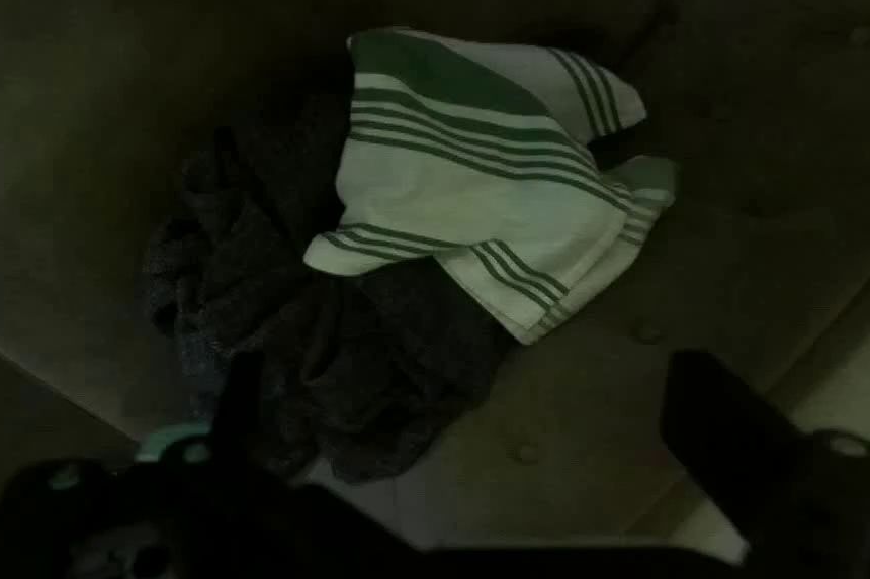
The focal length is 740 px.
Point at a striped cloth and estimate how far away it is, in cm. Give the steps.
Position in the image: (480, 170)
Opposite edges: (342, 156), (655, 220)
Size in pixels = √((655 - 342)² + (220 - 156)²) = 319 px
Physical size ≈ 30.1 cm
Distance from the camera = focal length · physical size / size in pixels = 740 · 30.1 / 319 = 69.8 cm
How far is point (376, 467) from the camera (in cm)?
75.1
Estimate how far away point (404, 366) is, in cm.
70.6
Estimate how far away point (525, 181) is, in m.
0.673
